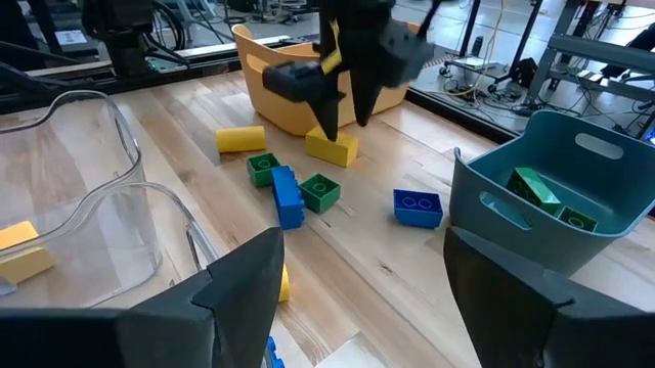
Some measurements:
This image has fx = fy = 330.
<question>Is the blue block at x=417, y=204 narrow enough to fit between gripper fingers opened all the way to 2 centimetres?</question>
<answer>No</answer>
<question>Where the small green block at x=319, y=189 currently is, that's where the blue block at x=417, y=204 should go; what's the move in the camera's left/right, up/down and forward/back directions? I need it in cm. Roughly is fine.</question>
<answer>Left 10 centimetres; up 2 centimetres; forward 1 centimetre</answer>
